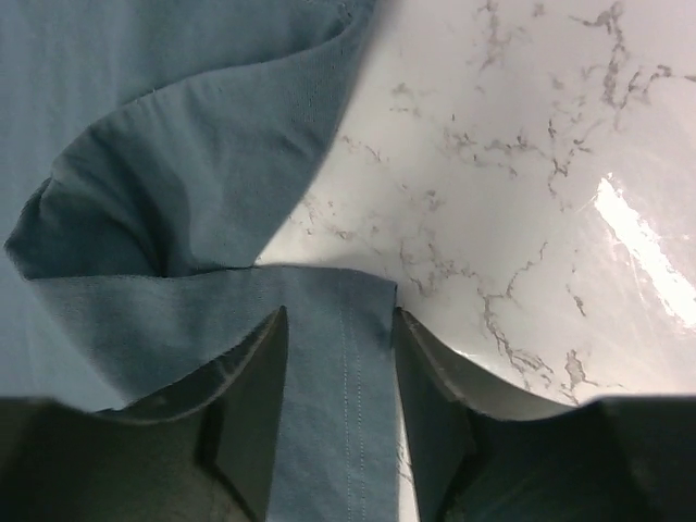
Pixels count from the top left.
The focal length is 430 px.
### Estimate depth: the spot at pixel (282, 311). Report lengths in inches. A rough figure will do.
6 inches

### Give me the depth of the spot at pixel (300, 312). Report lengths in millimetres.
165 millimetres

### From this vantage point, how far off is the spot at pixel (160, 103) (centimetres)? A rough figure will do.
15 centimetres

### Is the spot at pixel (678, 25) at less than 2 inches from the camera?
no

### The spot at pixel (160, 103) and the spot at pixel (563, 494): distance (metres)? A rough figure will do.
0.16 metres

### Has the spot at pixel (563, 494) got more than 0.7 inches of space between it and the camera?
yes

